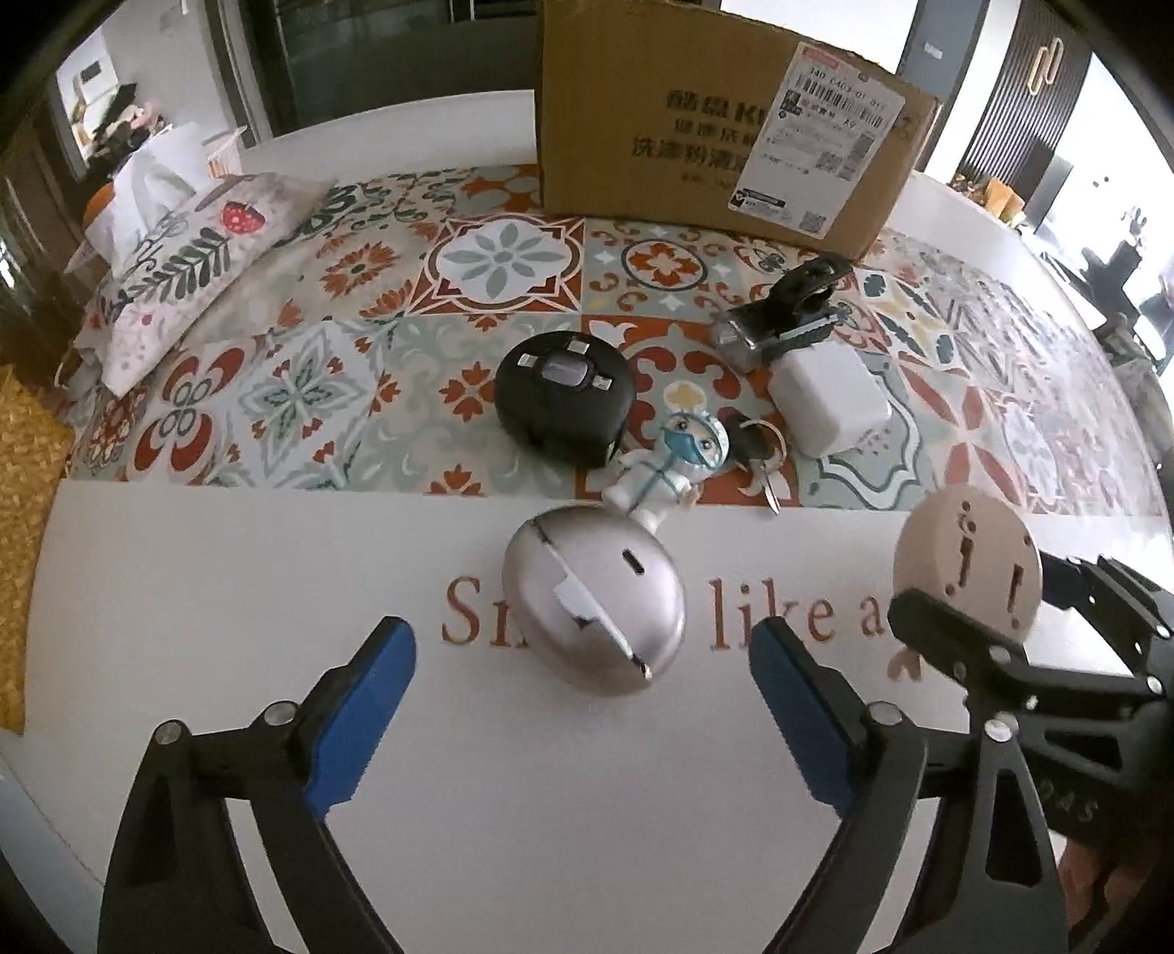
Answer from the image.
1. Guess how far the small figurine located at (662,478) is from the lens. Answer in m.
roughly 0.153 meters
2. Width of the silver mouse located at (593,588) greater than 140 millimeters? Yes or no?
no
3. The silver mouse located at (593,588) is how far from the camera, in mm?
roughly 126 millimeters
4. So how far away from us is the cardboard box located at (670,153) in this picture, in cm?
roughly 19.7 centimeters
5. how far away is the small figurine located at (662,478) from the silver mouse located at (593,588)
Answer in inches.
roughly 1.9 inches
